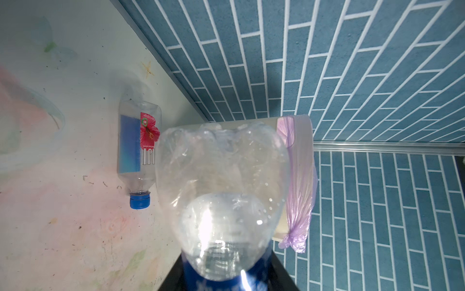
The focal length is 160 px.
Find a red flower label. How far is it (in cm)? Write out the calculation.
Pixel: (149, 130)
Edges: (140, 130), (159, 131)
Size in the image = sqrt((159 - 140)^2 + (131 - 130)^2) = 19 px
Physical size ≈ 3.2 cm
Depth = focal length * physical size / size in the image = 160 * 3.2 / 19 = 26.9 cm
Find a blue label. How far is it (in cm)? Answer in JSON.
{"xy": [125, 161], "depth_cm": 25.7}
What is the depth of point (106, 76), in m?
0.25
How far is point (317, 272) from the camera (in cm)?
58.3
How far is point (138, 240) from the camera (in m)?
0.32
